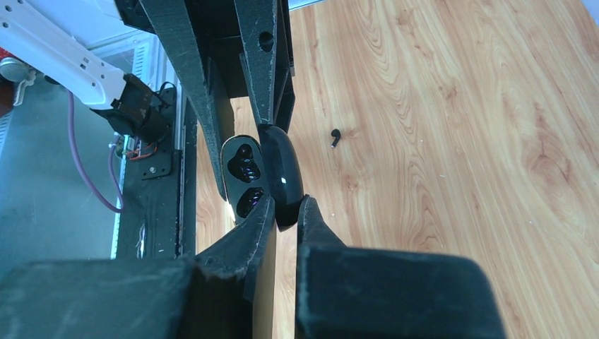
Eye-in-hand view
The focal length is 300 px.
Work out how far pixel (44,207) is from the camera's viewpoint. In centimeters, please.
62.0cm

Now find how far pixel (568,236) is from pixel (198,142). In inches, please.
23.4in

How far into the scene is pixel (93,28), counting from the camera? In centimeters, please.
72.3cm

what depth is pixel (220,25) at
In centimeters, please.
16.5cm

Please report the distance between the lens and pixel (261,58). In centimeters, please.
15.0cm

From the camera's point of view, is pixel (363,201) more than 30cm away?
yes

